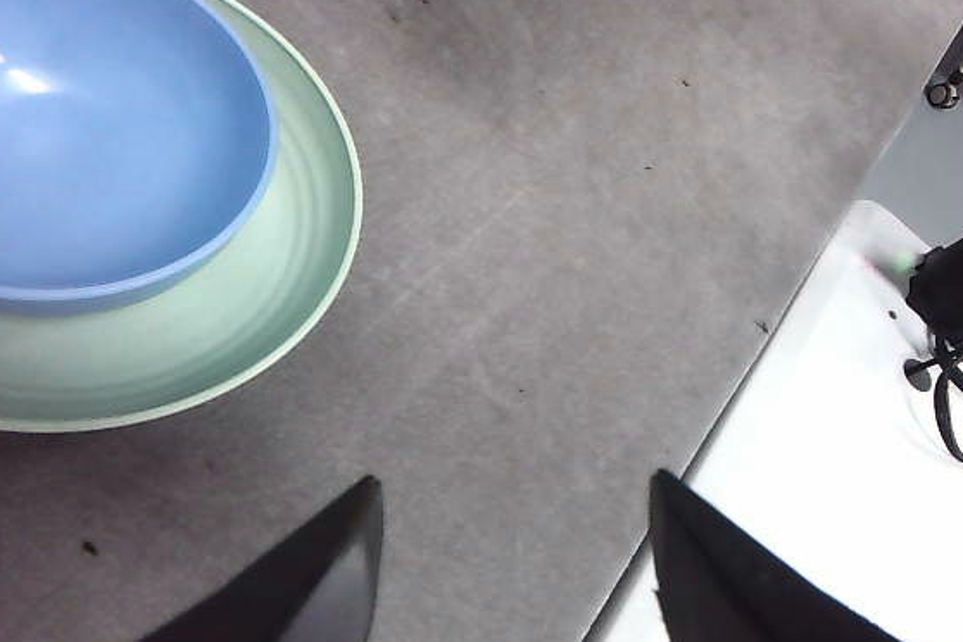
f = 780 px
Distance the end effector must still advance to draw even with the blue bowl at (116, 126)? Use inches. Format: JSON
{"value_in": 7.3}

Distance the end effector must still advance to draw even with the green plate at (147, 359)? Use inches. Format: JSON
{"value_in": 5.1}

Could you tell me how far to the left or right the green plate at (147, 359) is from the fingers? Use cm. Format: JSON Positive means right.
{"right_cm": -12.2}

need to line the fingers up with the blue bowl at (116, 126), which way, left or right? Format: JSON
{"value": "left"}

